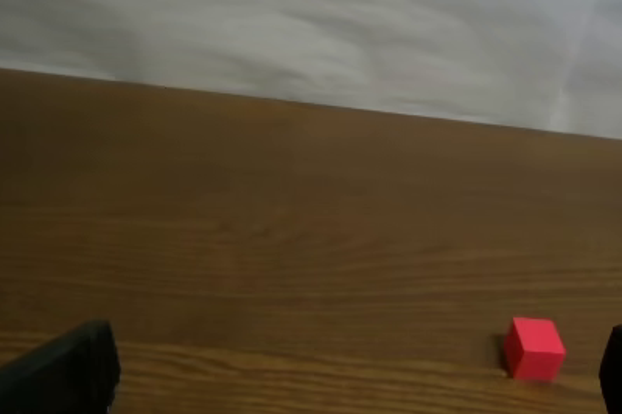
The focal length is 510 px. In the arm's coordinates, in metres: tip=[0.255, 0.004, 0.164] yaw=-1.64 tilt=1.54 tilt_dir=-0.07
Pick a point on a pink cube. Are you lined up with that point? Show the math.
Pink cube: at (534, 346)
Spot straight below the gripper: below the image
Offset right in the image ≈ 0.117 m
Offset up in the image ≈ 0.151 m
Image right, in the arm's axes = (cos(yaw), sin(yaw)) = (cos(-1.64), sin(-1.64)) = (-0.069, -0.998)
Image up, in the arm's axes = (-sin(yaw), cos(yaw)) = (0.998, -0.069)
Move = offset right × image right + offset up × image up = 0.117 × (-0.069, -0.998) + 0.151 × (0.998, -0.069) = (0.143, -0.127) m
Target = tip + move = (0.255, 0.004) + (0.143, -0.127) = (0.398, -0.123) m
Distance to move = √(0.143² + (-0.127)²) = 0.191 m
Lined up (within 0.02 m)? 0.191 ≥ 0.02, so no
